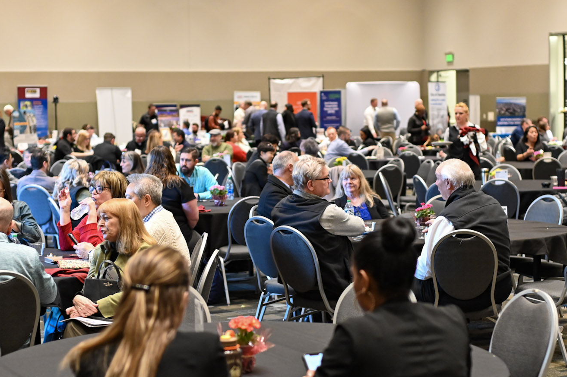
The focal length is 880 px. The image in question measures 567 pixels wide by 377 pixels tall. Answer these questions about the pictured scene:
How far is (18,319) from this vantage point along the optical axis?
371 centimetres

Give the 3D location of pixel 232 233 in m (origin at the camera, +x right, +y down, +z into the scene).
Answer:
(-0.39, 0.35, 6.86)

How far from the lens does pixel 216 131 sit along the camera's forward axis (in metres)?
11.7

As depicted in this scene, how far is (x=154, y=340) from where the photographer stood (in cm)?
204

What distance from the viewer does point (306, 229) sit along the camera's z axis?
502cm

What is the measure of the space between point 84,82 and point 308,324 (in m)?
17.6

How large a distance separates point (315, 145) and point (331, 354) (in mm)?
8496

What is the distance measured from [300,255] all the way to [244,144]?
8090 millimetres

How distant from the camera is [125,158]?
7744mm

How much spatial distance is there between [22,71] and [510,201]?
14.4 metres

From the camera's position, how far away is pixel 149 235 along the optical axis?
406 centimetres

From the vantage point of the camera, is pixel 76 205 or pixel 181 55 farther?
pixel 181 55

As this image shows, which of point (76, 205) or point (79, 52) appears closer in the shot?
point (76, 205)

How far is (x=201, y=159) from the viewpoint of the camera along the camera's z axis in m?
12.3

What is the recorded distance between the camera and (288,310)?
17.3 feet

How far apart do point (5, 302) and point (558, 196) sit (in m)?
5.12

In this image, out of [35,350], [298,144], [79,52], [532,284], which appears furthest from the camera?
[79,52]

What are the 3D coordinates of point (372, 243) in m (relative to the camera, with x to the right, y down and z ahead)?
(0.22, 0.14, 2.22)

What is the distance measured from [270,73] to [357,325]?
20188mm

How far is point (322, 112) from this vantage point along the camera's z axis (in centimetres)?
2188

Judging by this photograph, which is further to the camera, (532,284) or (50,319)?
(532,284)

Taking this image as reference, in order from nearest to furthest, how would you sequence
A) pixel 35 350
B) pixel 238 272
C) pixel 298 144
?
pixel 35 350 → pixel 238 272 → pixel 298 144

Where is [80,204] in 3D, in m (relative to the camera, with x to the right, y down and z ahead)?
(-1.33, 0.10, 5.79)
